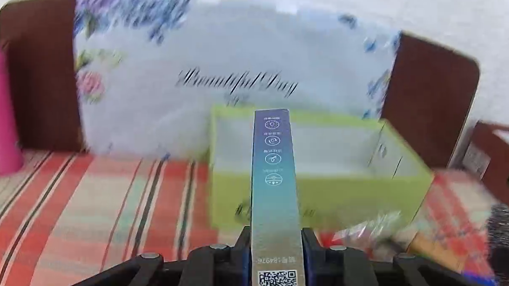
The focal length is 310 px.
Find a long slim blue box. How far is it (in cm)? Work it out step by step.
Pixel: (275, 193)
Opposite edges: (250, 214), (299, 214)
Apparent size = 299 - 250 = 49 px
Physical size ~ 2.0 cm
Distance = focal length * physical size / apparent size = 310 * 2.0 / 49 = 12.7 cm
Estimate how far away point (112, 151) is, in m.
0.451
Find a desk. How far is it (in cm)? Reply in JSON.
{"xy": [86, 210], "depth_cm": 33.5}
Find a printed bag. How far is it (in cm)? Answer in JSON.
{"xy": [237, 76], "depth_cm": 42.8}
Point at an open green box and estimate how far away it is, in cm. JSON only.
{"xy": [321, 185], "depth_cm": 33.5}
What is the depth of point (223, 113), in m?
0.441
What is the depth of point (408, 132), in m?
0.534
